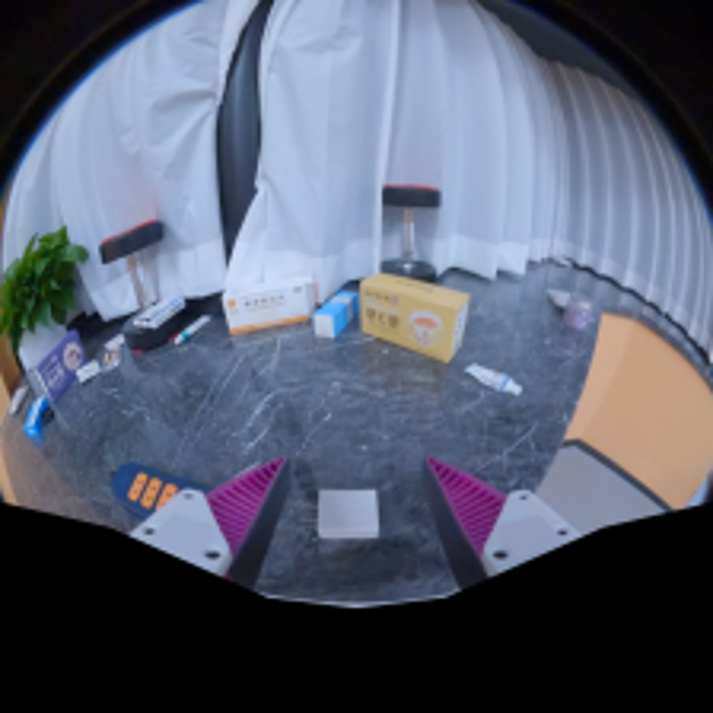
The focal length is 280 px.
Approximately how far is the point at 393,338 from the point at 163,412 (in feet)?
1.293

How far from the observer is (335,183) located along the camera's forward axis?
0.458 metres

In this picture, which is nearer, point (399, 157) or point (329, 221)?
point (329, 221)

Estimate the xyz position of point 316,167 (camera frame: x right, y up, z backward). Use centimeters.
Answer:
(-7.4, 34.6, -42.2)

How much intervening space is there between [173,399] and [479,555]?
443 mm

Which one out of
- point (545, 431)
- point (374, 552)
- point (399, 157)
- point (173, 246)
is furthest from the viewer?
point (399, 157)

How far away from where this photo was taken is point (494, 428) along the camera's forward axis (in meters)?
0.316

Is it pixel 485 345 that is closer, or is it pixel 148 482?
pixel 148 482

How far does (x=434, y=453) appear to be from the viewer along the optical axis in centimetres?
29.2

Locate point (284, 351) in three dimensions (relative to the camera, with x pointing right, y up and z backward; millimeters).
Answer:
(-124, 7, -469)

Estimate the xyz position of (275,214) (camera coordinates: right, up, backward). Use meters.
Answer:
(-0.161, 0.278, -0.484)

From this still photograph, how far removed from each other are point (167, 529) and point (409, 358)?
41.3 centimetres

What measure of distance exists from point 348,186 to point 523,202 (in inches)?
24.14

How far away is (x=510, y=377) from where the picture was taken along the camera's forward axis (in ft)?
1.307

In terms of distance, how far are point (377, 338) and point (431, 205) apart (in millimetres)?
349

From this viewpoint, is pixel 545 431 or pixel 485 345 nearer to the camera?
pixel 545 431

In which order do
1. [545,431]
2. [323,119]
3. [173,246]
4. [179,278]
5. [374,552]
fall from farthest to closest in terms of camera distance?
[179,278] > [173,246] > [323,119] > [545,431] > [374,552]

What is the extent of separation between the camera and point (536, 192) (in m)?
0.795

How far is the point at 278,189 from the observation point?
0.451m

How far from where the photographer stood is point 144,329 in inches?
17.69

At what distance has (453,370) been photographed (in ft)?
1.364

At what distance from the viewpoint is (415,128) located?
514 mm

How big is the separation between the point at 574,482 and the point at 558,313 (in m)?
1.037
